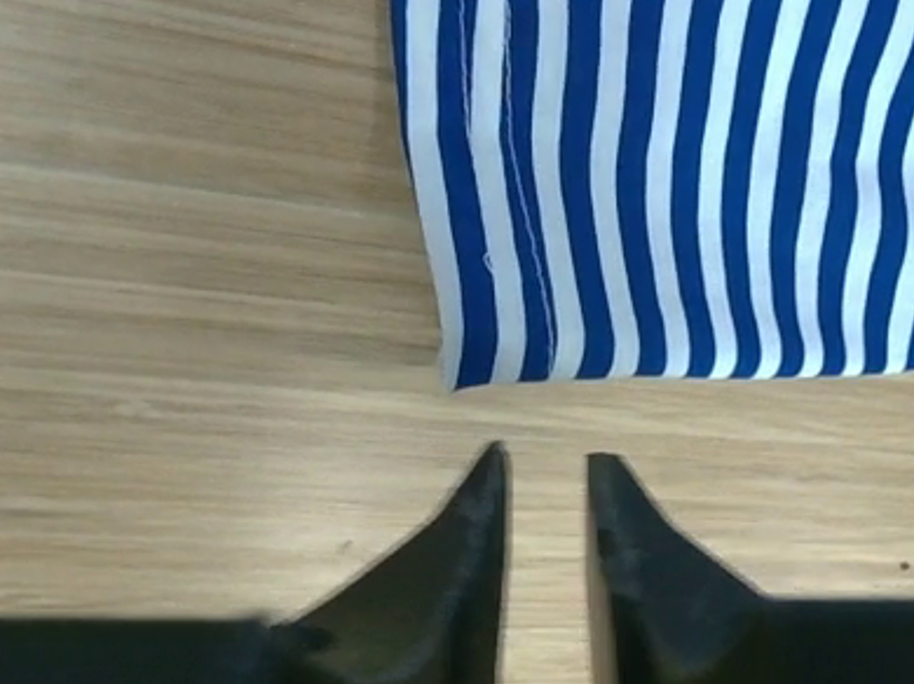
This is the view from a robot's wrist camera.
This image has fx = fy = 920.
Forward gap along the gripper's pointing direction between gripper tips and the striped cloth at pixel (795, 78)?
[a] 0.05 meters
[b] 0.07 meters
Answer: a
What's the horizontal offset of the striped cloth from the tool tip in this view?
[a] 0.04 meters left
[b] 0.04 meters right
Answer: b
